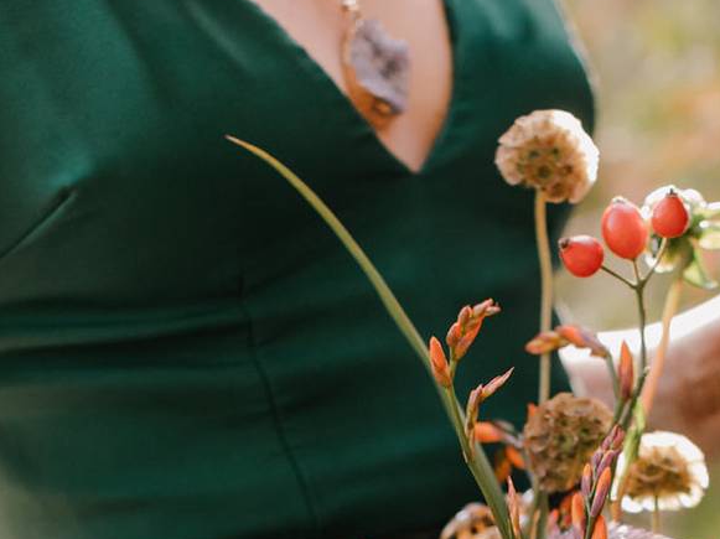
Give an estimate of the distance between the scabiosa seed pod located at column 549, row 155 and the green stem located at column 441, row 392. In centimeters, please.
They're about 8.5 centimeters apart.
Can you tell me which is farther away, the scabiosa seed pod located at column 549, row 155 or the necklace pendant?
The necklace pendant is further away.
What depth would a depth sensor at the camera report for the green stem located at column 441, row 392? In centimeters, please.
Roughly 63.9 centimeters from the viewpoint.
Where along the depth axis is the spot at pixel column 265, row 511, counting from the camera? In centimeters, please.
76.2 centimeters or so.
Please determine whether the spot at pixel column 35, row 120 is closer to the camera than the spot at pixel column 521, row 51. True or false?
True.
Depth to the spot at pixel column 150, row 81, please. In centimeters, please.
It's about 72.7 centimeters away.
